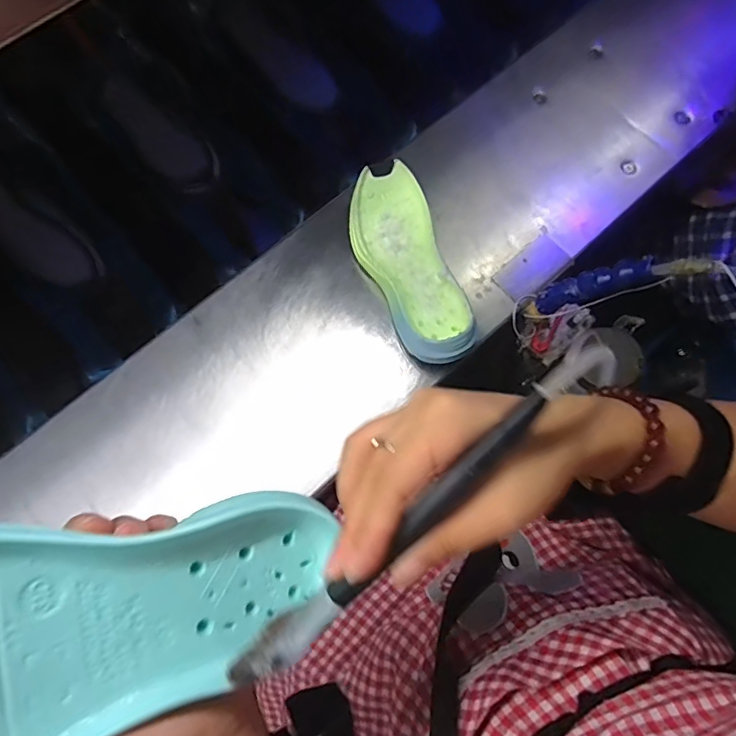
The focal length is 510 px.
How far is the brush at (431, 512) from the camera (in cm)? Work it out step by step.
Opposite edges: (248, 683), (609, 347)
Actual size across the view ≈ 20.0 cm
Apparent size = √((609 - 248)² + (683 - 347)²) = 493 px
Depth = focal length · actual size / apparent size = 510 · 20.0 / 493 = 20.7 cm
